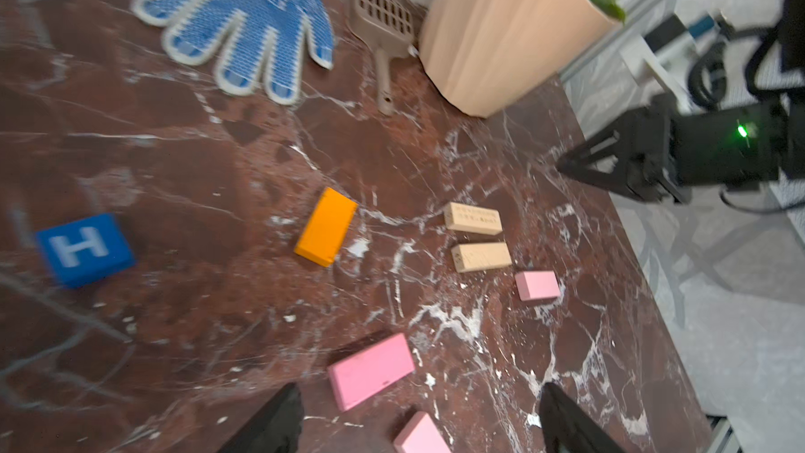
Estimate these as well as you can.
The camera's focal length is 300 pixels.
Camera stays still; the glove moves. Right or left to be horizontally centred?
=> right
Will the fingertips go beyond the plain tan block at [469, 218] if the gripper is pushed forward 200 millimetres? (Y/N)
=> N
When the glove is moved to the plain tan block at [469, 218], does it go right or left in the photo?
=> right
